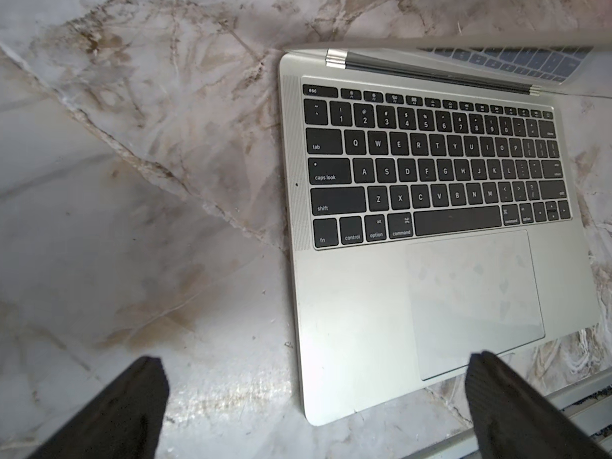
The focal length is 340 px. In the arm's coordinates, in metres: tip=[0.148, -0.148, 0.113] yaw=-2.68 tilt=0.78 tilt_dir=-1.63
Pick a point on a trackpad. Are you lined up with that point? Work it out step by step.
Trackpad: at (475, 309)
Spot straight below the gripper: (235, 312)
Error right in the image ≈ 0.180 m
Error up in the image ≈ -0.011 m
Image right, in the arm's axes = (cos(yaw), sin(yaw)) = (cos(-2.68), sin(-2.68)) = (-0.895, -0.445)
Image up, in the arm's axes = (-sin(yaw), cos(yaw)) = (0.445, -0.895)
Move = error right × image right + error up × image up = 0.180 × (-0.895, -0.445) + (-0.011) × (0.445, -0.895) = (-0.166, -0.070) m
New position = tip + move = (0.148, -0.148) + (-0.166, -0.070) = (-0.018, -0.218) m
Distance to move = √((-0.166)² + (-0.070)²) = 0.180 m
Lined up (within 0.02 m)? 0.180 ≥ 0.02, so no
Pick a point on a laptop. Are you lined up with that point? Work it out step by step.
Laptop: at (439, 246)
Spot straight below the gripper: (235, 312)
Error right in the image ≈ 0.147 m
Error up in the image ≈ 0.033 m
Image right, in the arm's axes = (cos(yaw), sin(yaw)) = (cos(-2.68), sin(-2.68)) = (-0.895, -0.445)
Image up, in the arm's axes = (-sin(yaw), cos(yaw)) = (0.445, -0.895)
Move = error right × image right + error up × image up = 0.147 × (-0.895, -0.445) + 0.033 × (0.445, -0.895) = (-0.117, -0.095) m
New position = tip + move = (0.148, -0.148) + (-0.117, -0.095) = (0.031, -0.243) m
Distance to move = √((-0.117)² + (-0.095)²) = 0.151 m
Lined up (within 0.02 m)? 0.151 ≥ 0.02, so no
